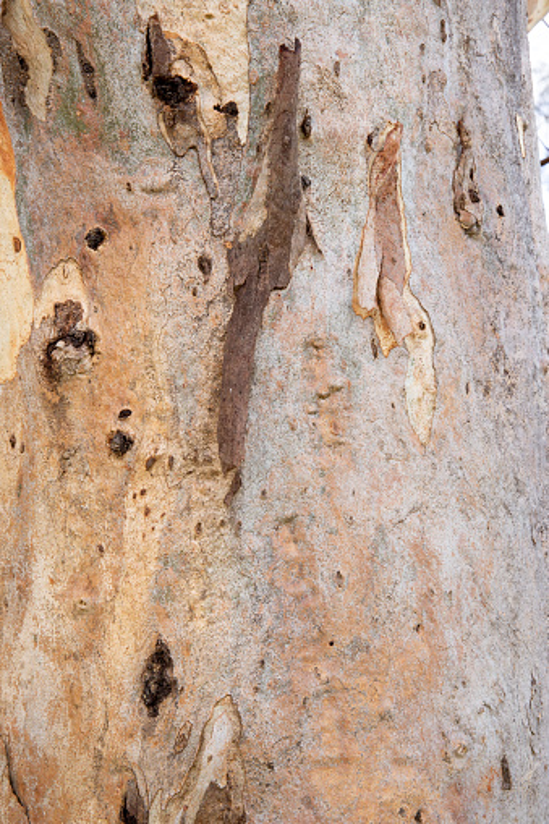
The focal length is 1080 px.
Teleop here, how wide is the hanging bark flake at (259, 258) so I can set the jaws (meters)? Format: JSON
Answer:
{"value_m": 0.051}
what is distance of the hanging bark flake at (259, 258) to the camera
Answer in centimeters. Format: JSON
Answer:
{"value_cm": 86.9}
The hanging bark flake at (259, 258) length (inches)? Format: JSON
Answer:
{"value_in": 13.8}
